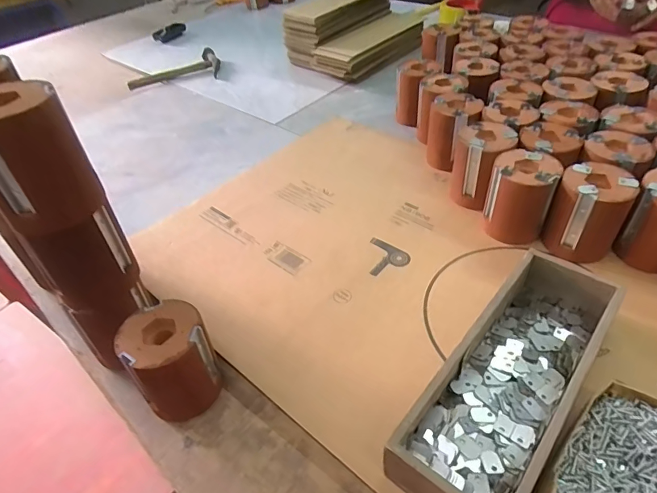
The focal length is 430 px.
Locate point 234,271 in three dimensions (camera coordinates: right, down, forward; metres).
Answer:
(-0.125, 0.034, 0.574)

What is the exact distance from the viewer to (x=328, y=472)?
0.402 meters

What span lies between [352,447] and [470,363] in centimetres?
14.0

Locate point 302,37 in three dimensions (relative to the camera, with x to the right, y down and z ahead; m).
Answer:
(-0.059, -0.479, 0.993)

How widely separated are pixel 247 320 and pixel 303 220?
0.190 metres

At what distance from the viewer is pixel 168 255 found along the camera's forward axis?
0.600m

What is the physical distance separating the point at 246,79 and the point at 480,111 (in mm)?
614

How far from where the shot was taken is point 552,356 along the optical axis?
16.75 inches

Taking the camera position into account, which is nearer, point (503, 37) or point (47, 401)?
point (47, 401)

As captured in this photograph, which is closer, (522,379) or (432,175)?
(522,379)

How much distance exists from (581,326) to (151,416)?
0.460 m

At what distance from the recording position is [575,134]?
1.914 feet

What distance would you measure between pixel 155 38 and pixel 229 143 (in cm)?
70.8

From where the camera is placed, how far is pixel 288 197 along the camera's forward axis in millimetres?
681

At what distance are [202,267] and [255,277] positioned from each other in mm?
78

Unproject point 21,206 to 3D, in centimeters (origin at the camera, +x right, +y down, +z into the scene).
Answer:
(-24.2, -3.2, 34.0)

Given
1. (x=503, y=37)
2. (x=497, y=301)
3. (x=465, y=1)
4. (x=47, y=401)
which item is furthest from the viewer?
(x=465, y=1)

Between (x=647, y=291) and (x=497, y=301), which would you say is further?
(x=647, y=291)

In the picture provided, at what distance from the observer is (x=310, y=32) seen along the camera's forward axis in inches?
38.64

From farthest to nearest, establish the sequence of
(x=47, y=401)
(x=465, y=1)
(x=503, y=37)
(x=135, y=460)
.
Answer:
1. (x=465, y=1)
2. (x=503, y=37)
3. (x=47, y=401)
4. (x=135, y=460)

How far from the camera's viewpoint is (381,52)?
1009mm

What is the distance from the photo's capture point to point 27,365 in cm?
80.0

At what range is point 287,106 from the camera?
0.949 metres
